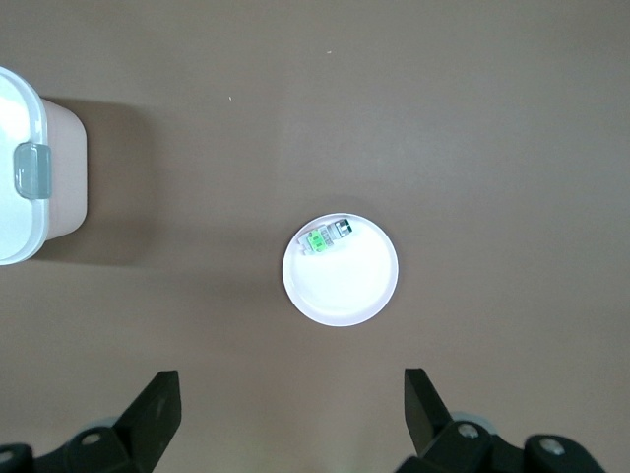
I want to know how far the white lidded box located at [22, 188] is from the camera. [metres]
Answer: 0.451 metres.
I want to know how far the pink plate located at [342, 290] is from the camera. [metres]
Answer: 0.628 metres.
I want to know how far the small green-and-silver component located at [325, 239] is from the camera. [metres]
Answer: 0.590 metres.
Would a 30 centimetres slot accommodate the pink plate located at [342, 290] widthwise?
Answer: Yes.
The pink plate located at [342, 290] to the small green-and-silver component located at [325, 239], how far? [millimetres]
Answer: 96 millimetres.
